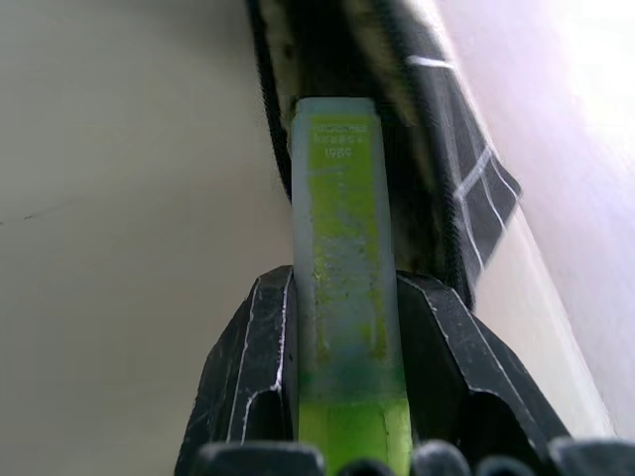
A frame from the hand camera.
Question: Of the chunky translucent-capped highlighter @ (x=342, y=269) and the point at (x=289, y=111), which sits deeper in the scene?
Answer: For the chunky translucent-capped highlighter @ (x=342, y=269) versus the point at (x=289, y=111), the deeper object is the point at (x=289, y=111).

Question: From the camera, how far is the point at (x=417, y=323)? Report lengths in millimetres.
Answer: The depth at the point at (x=417, y=323) is 77 mm.

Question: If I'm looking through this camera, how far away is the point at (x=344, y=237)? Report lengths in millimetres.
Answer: The point at (x=344, y=237) sits 91 mm from the camera.

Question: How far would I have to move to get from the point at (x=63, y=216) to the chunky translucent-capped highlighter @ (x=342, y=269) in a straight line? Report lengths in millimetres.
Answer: The Euclidean distance from the point at (x=63, y=216) to the chunky translucent-capped highlighter @ (x=342, y=269) measures 92 mm.

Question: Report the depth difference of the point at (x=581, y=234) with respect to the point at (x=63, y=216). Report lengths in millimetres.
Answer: Taking the point at (x=63, y=216) as the reference, the point at (x=581, y=234) is farther away by 105 mm.

